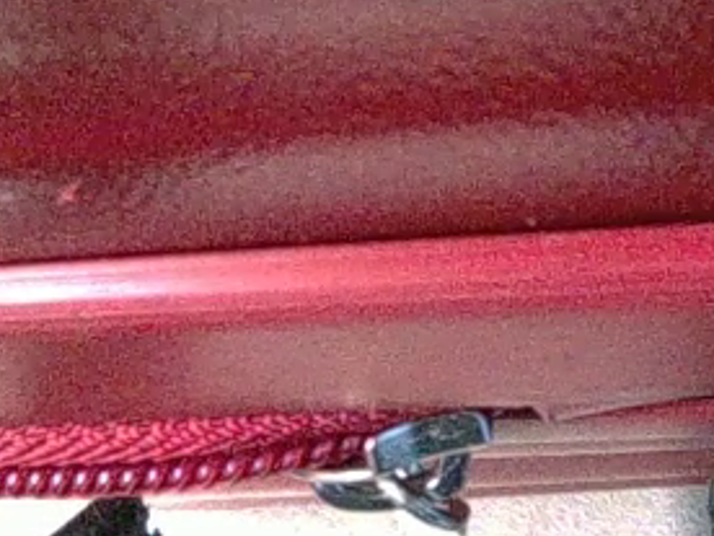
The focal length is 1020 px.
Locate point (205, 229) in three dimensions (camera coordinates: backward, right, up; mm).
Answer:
(-51, -7, 2)

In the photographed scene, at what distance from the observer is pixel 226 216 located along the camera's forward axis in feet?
0.165

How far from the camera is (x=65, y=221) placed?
2.02 inches

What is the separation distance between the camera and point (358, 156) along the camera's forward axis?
0.047 meters

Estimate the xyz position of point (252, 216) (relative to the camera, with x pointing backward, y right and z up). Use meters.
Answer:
(-0.050, -0.005, 0.003)

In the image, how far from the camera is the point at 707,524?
0.178 metres

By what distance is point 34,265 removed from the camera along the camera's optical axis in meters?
0.055

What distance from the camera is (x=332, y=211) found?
50 mm

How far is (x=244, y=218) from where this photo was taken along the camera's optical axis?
0.050 meters

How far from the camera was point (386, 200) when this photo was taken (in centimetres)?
4.9

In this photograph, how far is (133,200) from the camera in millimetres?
50
